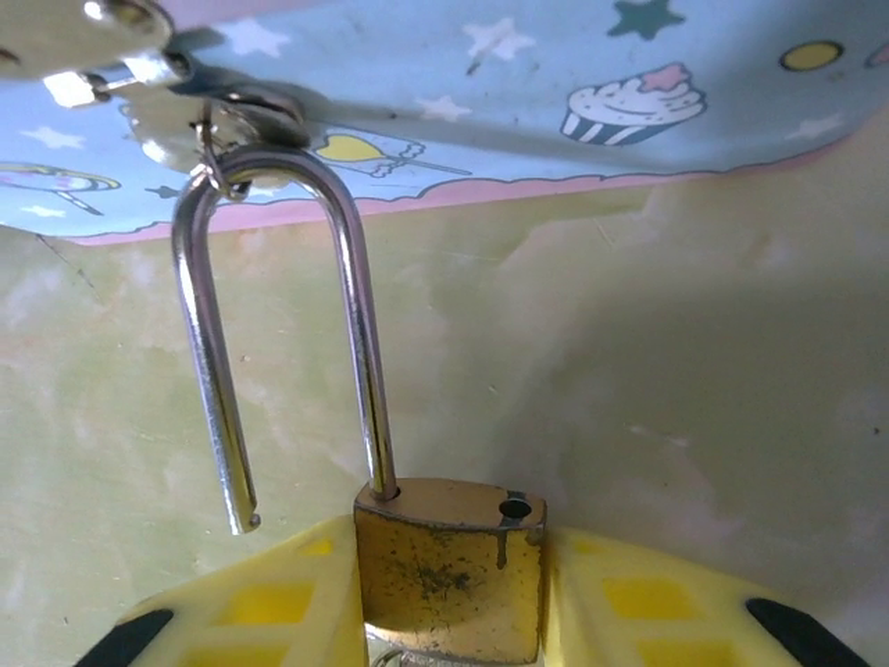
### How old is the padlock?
I can't tell from the photo.

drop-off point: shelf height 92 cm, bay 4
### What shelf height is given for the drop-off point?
The shelf height given is 92 cm.

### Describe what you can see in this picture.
Yellow gripper fingers hold a worn brass padlock with its shackle open, next to a pale blue item with a metal clasp and printed stars and a cupcake, on a greenish marbled surface.

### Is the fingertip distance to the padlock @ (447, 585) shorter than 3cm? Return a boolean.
True

